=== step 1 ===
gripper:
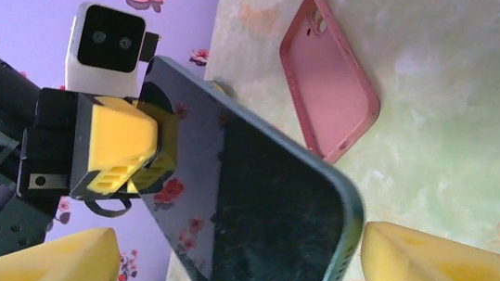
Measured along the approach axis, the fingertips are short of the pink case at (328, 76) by eight inches.
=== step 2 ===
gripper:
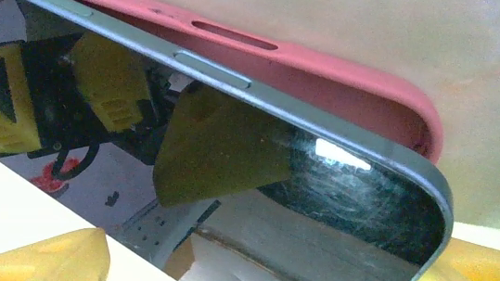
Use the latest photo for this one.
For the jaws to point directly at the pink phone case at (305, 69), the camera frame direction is up.
